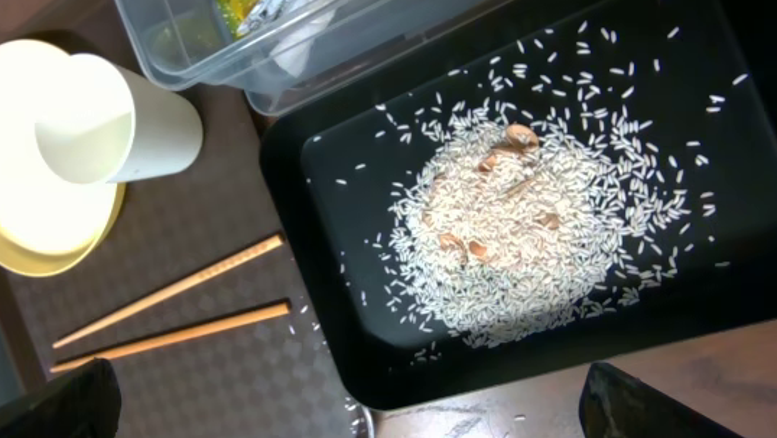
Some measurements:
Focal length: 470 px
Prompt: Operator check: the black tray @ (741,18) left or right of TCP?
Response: Right

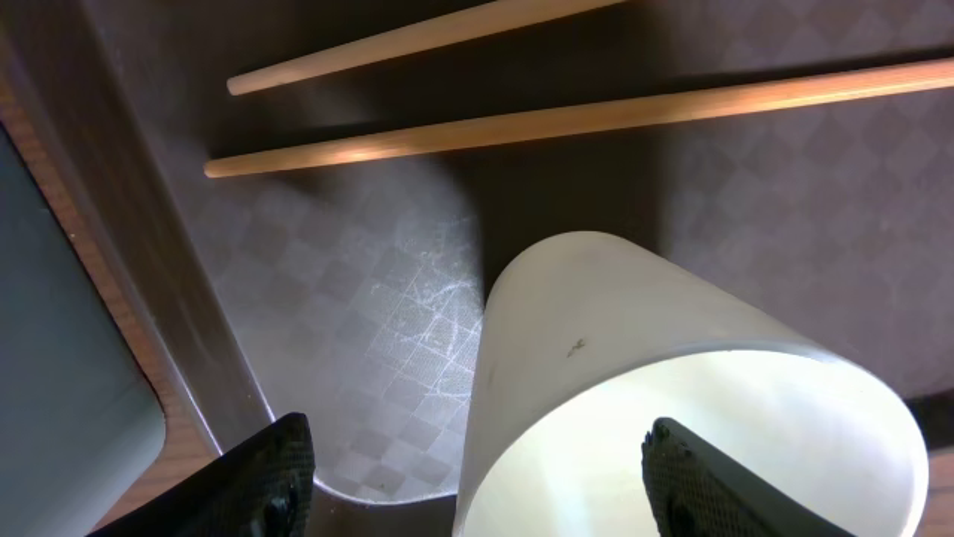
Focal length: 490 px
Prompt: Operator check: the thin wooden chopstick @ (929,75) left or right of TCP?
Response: Right

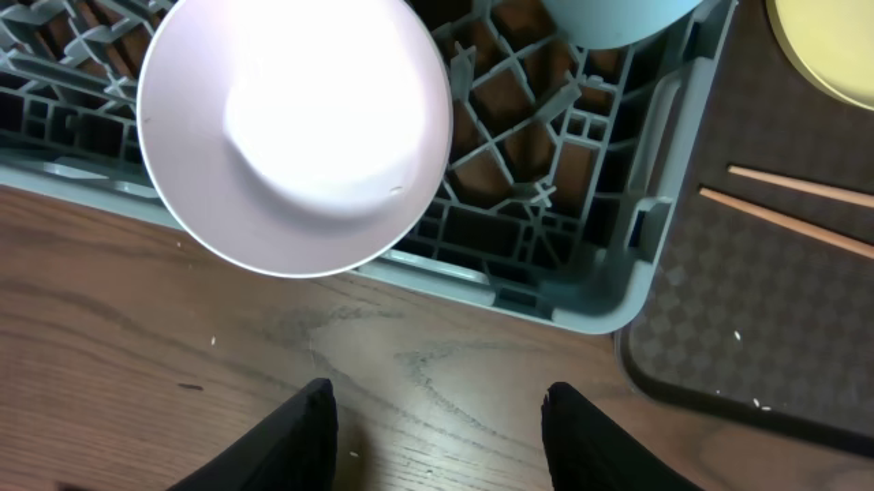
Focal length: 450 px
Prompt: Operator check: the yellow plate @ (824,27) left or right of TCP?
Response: Right

